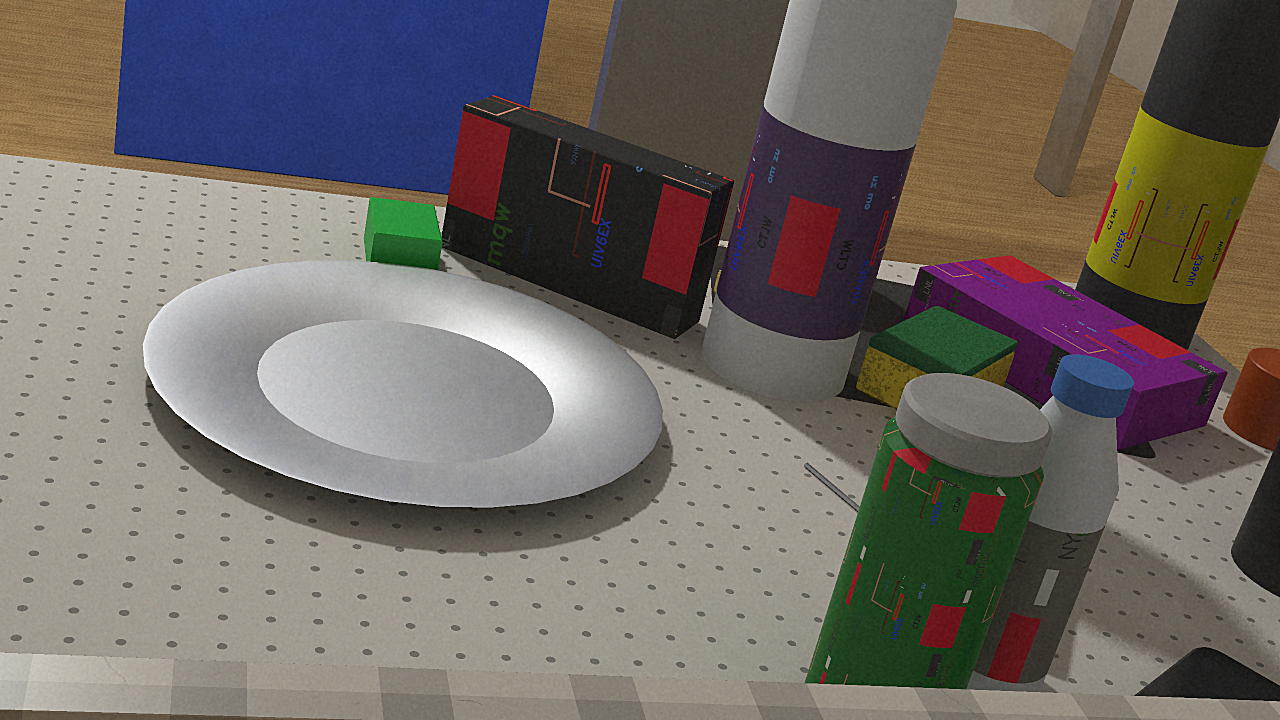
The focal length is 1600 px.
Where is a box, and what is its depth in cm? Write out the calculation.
Pixel: (585, 214)
Edges: (453, 170), (713, 263)
Span in the image = √((713 - 453)² + (263 - 170)²) = 276 px
True span ≈ 17.3 cm
Distance from the camera = focal length · true span / span in the image = 1600 · 17.3 / 276 = 100.3 cm
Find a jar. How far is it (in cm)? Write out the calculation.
Pixel: (933, 536)
Edges: (856, 519), (1010, 567)
Span in the image = √((1010 - 856)² + (567 - 519)²) = 161 px
True span ≈ 6.0 cm
Distance from the camera = focal length · true span / span in the image = 1600 · 6.0 / 161 = 59.6 cm
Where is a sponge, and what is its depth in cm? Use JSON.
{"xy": [932, 352], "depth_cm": 93.5}
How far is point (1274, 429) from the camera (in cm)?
99.9
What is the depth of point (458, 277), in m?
0.943
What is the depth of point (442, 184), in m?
3.088
